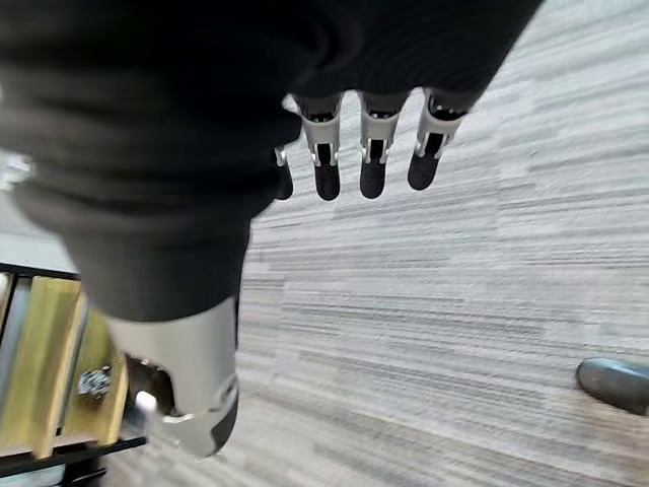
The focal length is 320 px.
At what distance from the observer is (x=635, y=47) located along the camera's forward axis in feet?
1.604

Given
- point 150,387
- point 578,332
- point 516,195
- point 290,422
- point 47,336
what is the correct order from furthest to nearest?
point 47,336
point 290,422
point 516,195
point 578,332
point 150,387

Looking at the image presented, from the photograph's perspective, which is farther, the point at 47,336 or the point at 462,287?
the point at 47,336

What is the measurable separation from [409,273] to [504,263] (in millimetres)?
164

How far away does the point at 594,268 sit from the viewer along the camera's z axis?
0.465m

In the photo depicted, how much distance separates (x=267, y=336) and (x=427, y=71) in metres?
0.817

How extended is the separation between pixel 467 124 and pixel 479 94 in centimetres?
64.7

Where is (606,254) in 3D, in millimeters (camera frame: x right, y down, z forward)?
(433, -6, 460)

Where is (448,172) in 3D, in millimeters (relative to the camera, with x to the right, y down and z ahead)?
(274, -168, 627)

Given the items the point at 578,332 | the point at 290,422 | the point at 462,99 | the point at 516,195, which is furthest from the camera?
the point at 290,422

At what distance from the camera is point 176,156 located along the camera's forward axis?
1.77 inches

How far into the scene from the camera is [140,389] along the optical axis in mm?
67

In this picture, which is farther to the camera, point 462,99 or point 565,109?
point 565,109

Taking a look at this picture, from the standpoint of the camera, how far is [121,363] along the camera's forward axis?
106.2 centimetres

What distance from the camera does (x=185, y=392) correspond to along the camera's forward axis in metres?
0.069

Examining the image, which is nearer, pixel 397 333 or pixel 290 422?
pixel 397 333

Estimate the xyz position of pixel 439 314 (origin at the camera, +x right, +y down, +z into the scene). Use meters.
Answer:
(0.238, 0.102, 0.582)

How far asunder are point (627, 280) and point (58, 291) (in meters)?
1.332

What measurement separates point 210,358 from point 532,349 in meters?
0.568

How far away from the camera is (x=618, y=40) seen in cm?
50.6

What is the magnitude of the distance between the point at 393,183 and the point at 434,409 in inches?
17.81

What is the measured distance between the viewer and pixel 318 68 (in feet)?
0.201

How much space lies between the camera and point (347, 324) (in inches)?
27.41
